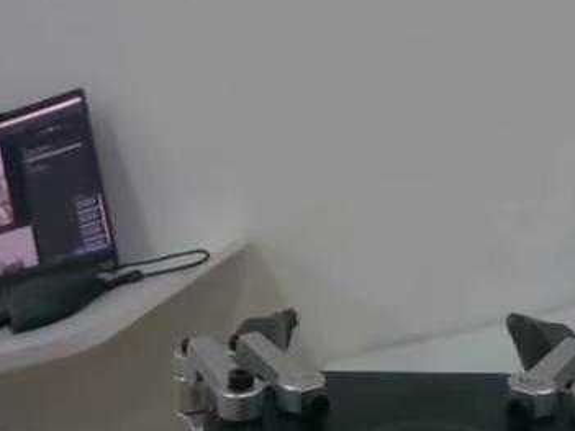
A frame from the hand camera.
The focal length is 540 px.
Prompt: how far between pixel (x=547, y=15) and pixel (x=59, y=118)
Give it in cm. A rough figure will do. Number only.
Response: 67

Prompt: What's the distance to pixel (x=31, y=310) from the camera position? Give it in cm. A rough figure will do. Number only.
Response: 55

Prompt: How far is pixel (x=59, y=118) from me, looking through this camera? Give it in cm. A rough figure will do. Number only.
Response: 81

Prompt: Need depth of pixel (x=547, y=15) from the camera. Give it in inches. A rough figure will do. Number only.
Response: 24

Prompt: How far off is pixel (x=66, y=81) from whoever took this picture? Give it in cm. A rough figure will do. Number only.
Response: 83

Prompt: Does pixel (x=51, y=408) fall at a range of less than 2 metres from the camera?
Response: yep

